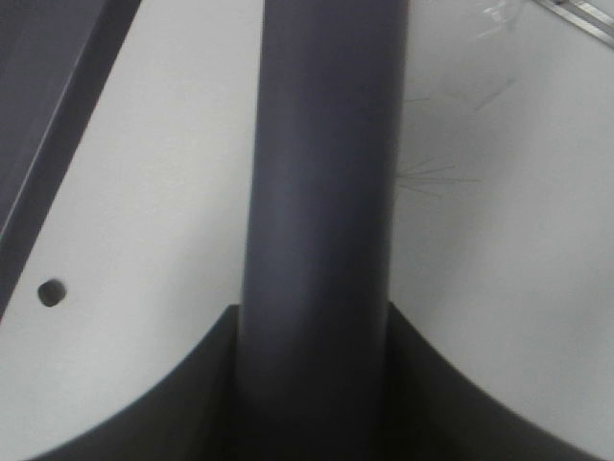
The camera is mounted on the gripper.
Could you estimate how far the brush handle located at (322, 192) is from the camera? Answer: 9.0 centimetres
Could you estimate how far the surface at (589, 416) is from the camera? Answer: 20.1 centimetres
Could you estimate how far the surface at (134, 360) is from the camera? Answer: 18.3 centimetres
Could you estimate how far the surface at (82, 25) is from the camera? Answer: 16.6 centimetres
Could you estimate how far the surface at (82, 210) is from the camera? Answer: 17.5 centimetres
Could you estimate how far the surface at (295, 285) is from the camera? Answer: 9.0 centimetres
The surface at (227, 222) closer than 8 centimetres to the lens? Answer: no
